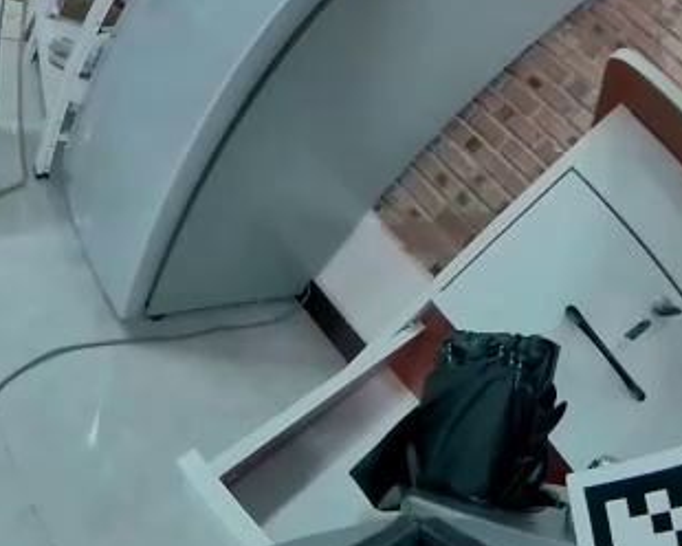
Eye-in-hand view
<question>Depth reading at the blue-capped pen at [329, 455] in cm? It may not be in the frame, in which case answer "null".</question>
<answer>null</answer>
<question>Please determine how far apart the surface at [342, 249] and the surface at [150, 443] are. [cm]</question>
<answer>That's roughly 70.0 centimetres.</answer>
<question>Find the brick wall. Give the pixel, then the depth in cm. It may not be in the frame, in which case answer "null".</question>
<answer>[548, 89], 74.0 centimetres</answer>
